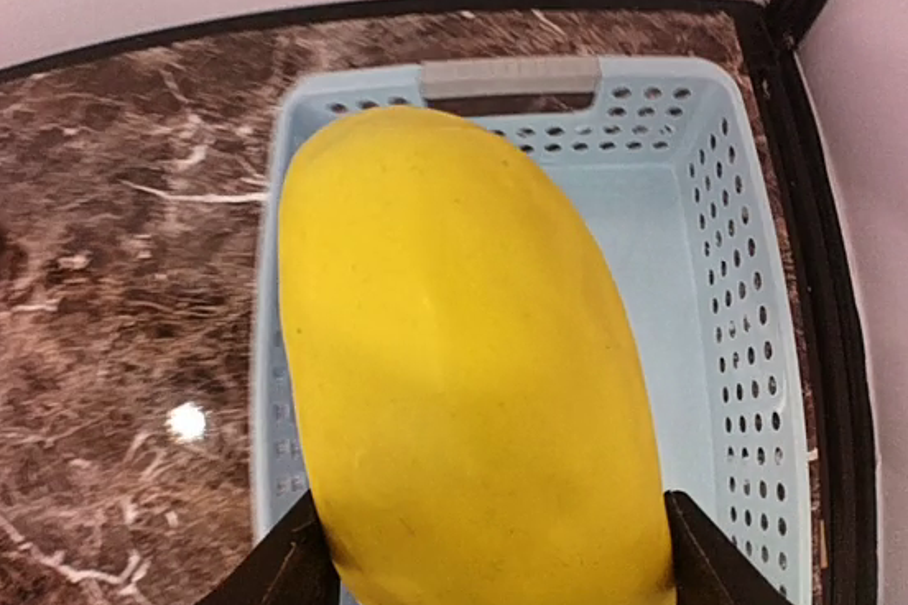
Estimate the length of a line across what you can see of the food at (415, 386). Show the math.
Actual size ≈ 5.5 cm
Endpoints: (296, 407), (635, 350)
Size in pixels = √((635 − 296)² + (407 − 350)²) = 344 px
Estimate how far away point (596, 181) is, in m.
0.311
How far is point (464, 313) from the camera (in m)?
0.074
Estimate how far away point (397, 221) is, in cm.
7.6
